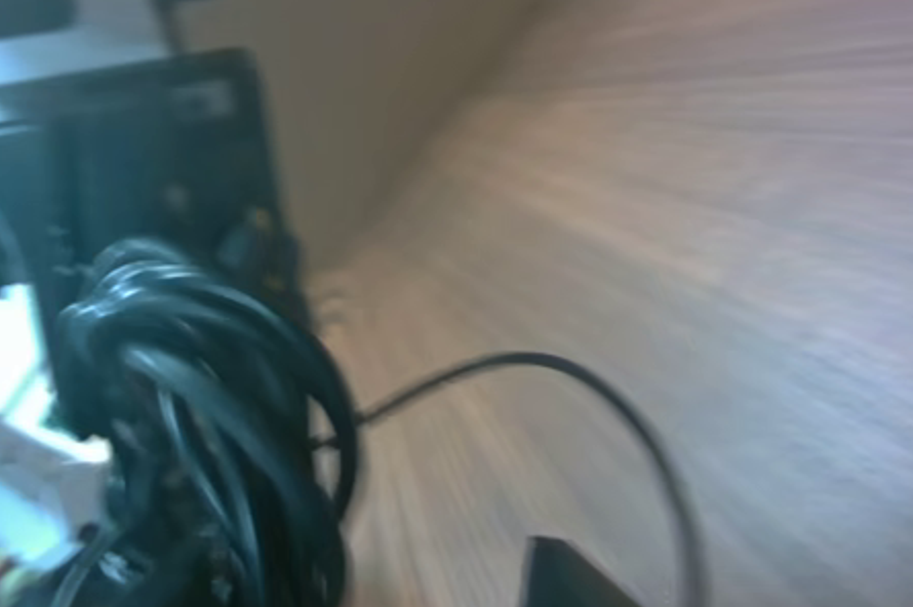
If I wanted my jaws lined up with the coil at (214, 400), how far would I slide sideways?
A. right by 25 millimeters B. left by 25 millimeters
B

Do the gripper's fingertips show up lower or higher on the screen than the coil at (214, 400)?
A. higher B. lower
B

